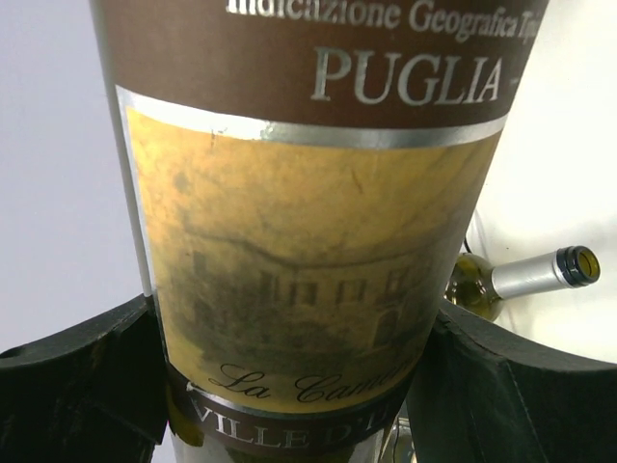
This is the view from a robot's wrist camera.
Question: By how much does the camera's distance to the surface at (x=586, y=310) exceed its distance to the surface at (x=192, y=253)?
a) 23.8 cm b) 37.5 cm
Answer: a)

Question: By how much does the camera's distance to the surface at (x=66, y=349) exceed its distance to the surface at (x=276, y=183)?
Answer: 2.3 cm

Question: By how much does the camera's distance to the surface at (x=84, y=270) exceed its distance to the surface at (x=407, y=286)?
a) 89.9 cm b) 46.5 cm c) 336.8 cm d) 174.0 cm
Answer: b)

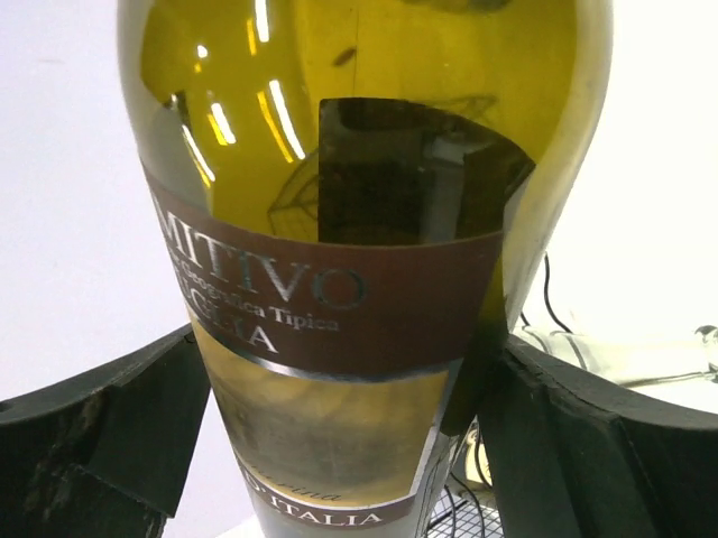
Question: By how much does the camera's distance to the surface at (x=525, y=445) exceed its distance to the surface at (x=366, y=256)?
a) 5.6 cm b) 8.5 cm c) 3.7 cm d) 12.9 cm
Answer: c)

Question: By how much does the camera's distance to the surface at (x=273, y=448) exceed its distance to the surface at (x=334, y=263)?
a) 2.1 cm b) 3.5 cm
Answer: b)

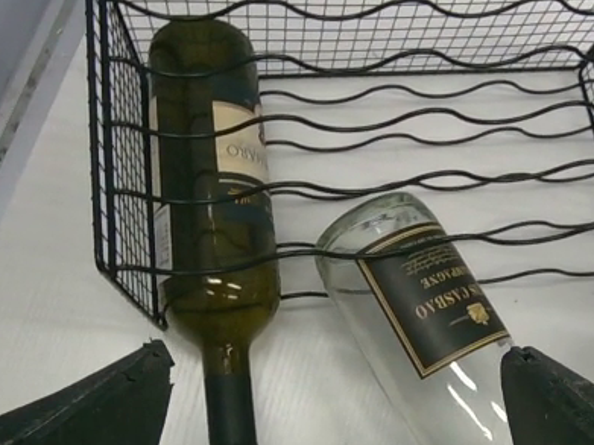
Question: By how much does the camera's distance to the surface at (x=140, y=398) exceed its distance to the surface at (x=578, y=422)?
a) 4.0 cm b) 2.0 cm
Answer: a)

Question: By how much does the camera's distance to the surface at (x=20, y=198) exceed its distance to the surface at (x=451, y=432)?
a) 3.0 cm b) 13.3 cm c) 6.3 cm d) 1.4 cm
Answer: b)

